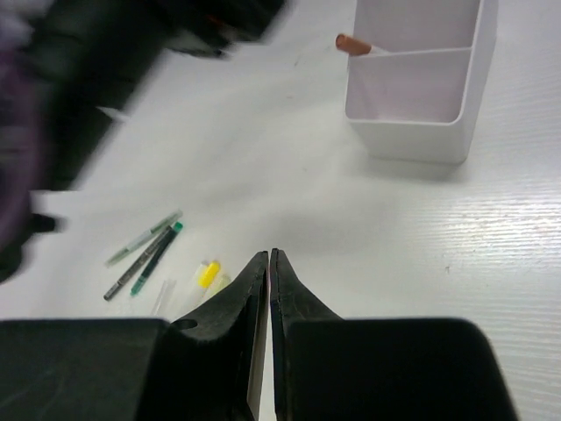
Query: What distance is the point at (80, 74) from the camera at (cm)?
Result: 15.4 cm
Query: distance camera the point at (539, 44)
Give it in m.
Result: 0.301 m
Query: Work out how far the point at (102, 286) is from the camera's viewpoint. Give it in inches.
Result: 19.4 in
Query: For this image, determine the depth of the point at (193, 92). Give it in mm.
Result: 530 mm
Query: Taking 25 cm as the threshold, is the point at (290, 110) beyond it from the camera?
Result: yes
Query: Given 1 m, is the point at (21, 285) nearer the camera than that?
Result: yes
